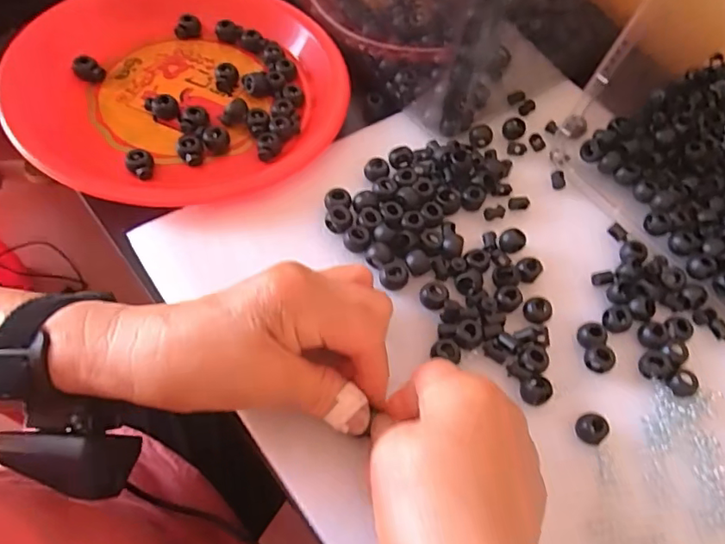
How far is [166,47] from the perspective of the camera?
1.431ft

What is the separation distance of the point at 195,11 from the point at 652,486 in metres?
0.467

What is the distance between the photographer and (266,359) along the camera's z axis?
0.795 ft

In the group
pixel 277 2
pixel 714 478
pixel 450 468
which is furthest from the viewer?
pixel 277 2

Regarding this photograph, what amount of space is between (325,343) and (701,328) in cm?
24.9

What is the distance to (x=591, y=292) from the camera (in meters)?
0.346

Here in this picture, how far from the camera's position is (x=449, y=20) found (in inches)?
16.77

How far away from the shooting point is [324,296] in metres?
0.259

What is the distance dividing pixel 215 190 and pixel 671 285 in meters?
0.304

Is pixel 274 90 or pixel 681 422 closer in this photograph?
pixel 681 422

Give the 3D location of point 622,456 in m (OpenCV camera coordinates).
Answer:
(0.143, 0.102, 0.289)

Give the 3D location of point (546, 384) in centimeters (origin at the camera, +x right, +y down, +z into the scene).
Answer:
(10.3, 6.3, 29.5)

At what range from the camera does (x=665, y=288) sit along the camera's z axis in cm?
34.6

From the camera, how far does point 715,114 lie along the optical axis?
0.397 m

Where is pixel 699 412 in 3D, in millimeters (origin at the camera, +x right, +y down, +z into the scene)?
(197, 82, 303)

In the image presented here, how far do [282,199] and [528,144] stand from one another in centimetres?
19.3

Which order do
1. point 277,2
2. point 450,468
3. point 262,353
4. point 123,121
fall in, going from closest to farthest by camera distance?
point 450,468
point 262,353
point 123,121
point 277,2

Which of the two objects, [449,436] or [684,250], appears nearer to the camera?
[449,436]

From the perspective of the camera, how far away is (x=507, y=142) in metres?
0.411

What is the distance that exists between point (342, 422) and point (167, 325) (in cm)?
9.5

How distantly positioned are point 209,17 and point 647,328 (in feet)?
1.328

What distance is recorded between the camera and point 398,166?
1.241ft

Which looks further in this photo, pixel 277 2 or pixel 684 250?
pixel 277 2
